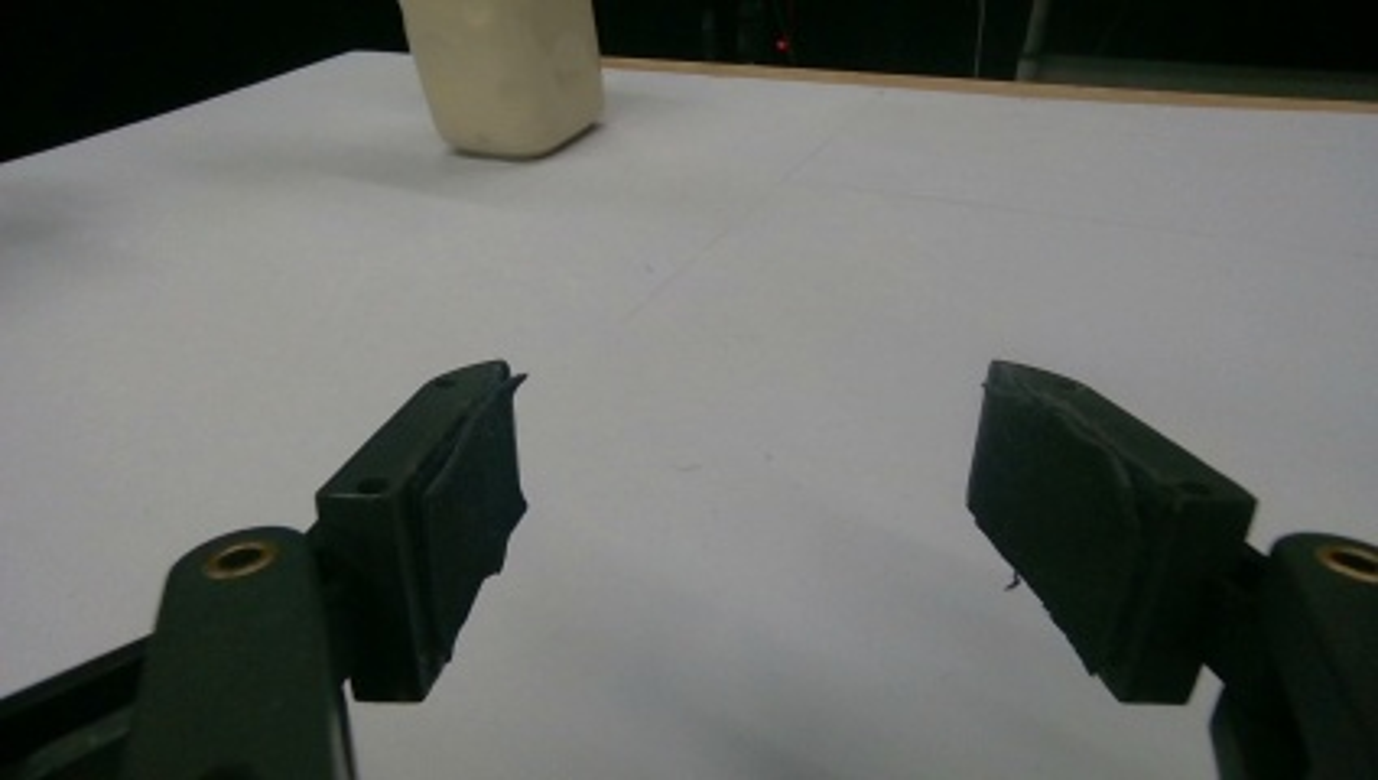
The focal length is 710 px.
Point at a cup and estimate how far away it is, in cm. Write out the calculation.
Position in the image: (502, 73)
Endpoints: (420, 79), (599, 79)
Span in pixels = 599 − 420 = 179 px
Actual span ≈ 9.4 cm
Depth = focal length × actual span / span in pixels = 710 × 9.4 / 179 = 37.3 cm
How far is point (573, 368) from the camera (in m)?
0.23
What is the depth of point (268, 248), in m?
0.33
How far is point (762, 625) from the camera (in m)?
0.15
